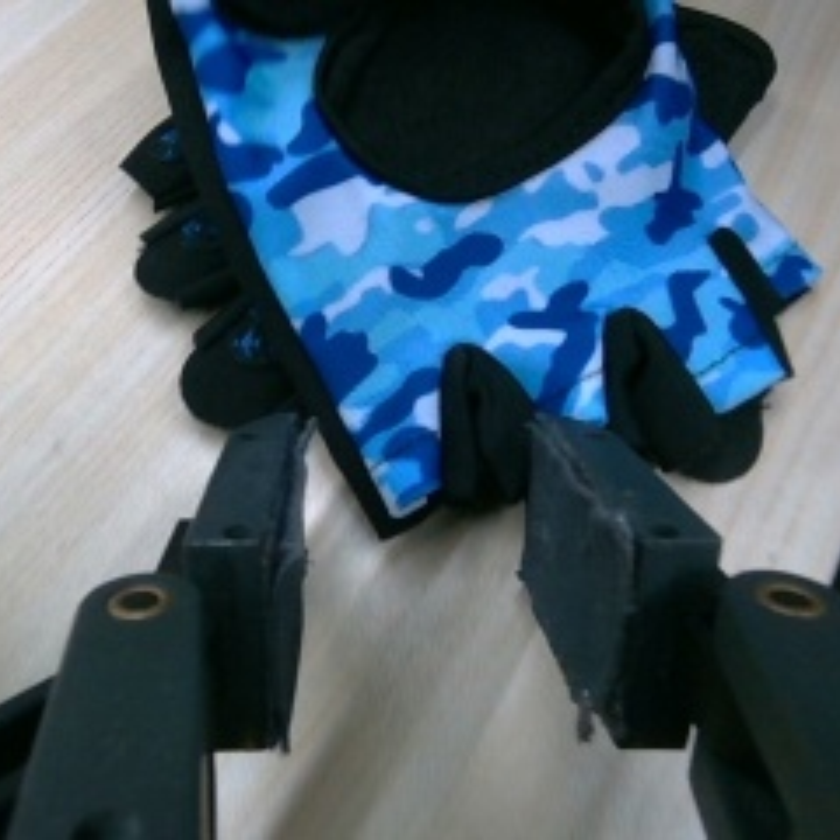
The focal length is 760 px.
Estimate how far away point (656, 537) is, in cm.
6.5
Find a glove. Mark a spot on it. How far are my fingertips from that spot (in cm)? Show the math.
Where the fingertips would meet: at (425, 463), depth ≈ 11.2 cm
Glove: at (502, 250), depth ≈ 12.4 cm
Forward = object depth - fingertip depth = 12.4 - 11.2 = 1.2 cm
Right of the fingertips ≈ 1.4 cm
Down from the fingertips ≈ -3.4 cm
Straight-line distance = √(forward² + right² + down²) = √(1.2² + 1.4² + (-3.4)²) = 3.9 cm
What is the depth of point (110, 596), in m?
0.070
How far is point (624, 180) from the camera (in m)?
0.128
